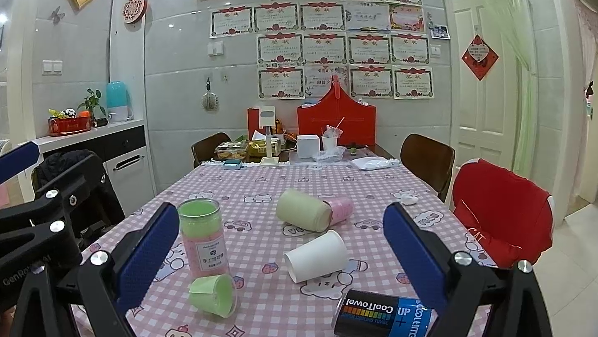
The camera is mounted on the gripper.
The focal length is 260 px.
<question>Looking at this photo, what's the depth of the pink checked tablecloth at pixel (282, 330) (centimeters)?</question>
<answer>26.1</answer>
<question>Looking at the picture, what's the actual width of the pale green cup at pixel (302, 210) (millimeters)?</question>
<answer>70</answer>
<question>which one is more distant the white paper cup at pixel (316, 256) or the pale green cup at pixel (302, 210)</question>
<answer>pale green cup</answer>
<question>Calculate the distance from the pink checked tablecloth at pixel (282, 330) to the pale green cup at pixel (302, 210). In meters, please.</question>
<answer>0.273</answer>
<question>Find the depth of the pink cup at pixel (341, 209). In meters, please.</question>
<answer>0.531</answer>
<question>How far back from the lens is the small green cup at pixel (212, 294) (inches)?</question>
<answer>10.7</answer>
